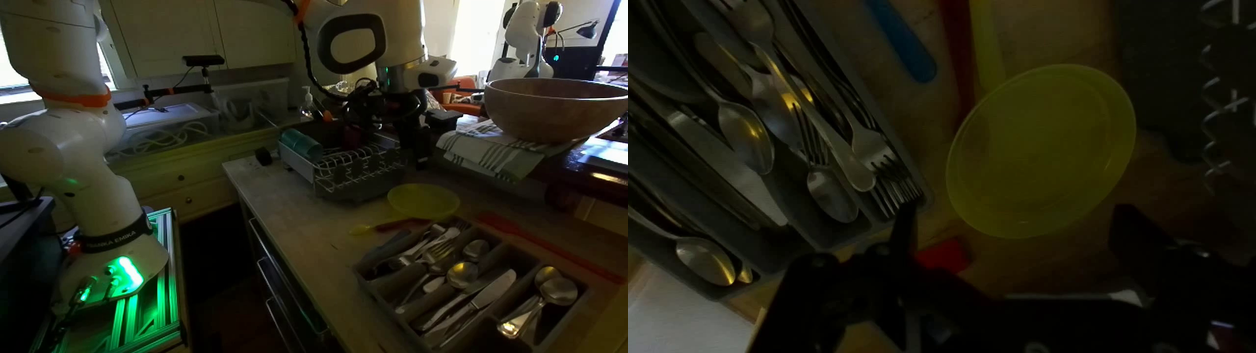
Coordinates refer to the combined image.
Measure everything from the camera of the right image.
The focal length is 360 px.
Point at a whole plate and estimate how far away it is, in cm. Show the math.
Location: (1040, 152)
Endpoints: (967, 223), (1112, 79)
Apparent span = sqrt((1112 - 967)^2 + (223 - 79)^2) = 204 px
True span: about 18.5 cm
Distance = focal length * true span / apparent span = 360 * 18.5 / 204 = 32.6 cm
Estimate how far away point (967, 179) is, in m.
0.359
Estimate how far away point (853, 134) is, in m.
0.282
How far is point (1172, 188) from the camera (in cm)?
40.3
